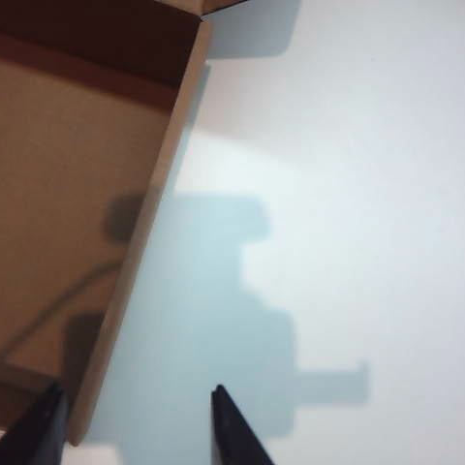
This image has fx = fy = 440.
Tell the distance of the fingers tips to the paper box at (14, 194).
6.7 inches

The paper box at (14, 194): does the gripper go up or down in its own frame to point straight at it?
down

